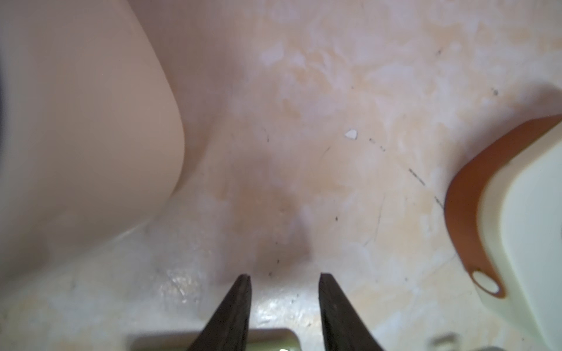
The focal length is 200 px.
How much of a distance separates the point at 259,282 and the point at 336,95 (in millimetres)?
100

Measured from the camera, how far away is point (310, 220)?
0.105 metres

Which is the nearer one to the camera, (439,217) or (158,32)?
(158,32)

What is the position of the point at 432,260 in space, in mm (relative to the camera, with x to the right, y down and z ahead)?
(89, 48, 117)

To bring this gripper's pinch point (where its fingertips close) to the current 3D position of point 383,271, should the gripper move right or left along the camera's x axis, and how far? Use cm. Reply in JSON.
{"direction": "right", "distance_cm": 5.7}

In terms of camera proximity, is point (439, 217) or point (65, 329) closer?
point (65, 329)

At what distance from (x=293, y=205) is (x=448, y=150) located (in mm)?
96

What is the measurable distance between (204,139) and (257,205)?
0.040 m

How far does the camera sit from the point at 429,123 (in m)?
0.113

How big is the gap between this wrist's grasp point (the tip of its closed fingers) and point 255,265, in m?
0.017

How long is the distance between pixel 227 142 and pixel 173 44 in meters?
0.049

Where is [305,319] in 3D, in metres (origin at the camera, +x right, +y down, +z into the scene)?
(0.012, 0.074, 0.107)

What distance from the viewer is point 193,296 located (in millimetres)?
97

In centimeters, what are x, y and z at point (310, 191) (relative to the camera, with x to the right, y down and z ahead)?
(1.4, 0.9, 10.4)

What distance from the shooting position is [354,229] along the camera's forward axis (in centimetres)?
10.9

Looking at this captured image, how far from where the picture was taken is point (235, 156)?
98 millimetres

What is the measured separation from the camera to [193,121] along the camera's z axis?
0.094 m

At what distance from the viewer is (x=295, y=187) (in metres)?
0.103

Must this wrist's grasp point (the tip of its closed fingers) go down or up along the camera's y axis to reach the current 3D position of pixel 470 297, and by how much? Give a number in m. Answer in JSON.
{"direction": "down", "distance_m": 0.023}

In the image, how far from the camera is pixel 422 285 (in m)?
0.117

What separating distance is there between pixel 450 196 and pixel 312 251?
0.086 m

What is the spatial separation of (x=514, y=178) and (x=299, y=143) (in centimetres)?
10.1

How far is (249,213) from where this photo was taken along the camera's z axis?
0.100 m

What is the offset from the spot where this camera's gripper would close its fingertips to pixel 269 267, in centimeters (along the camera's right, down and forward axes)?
(-0.7, -0.5, 0.7)
